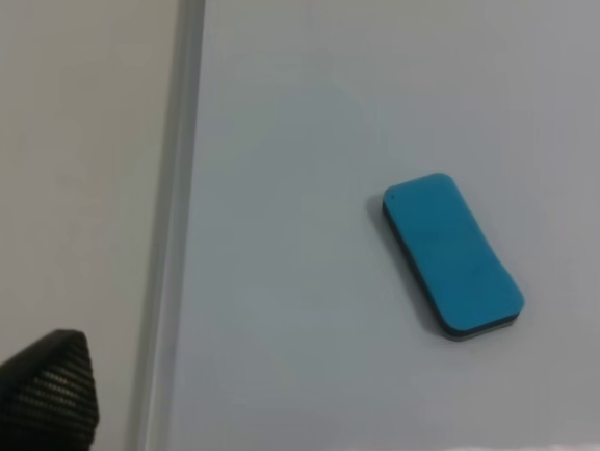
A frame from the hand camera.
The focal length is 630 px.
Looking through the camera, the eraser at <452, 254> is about 0.370 m away.
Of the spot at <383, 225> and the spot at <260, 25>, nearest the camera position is the spot at <383, 225>.
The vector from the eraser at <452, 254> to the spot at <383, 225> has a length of 0.052 m.
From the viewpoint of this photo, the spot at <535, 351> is 0.355 m away.
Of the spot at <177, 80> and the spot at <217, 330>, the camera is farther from the spot at <177, 80>.
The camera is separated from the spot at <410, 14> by 0.484 m.
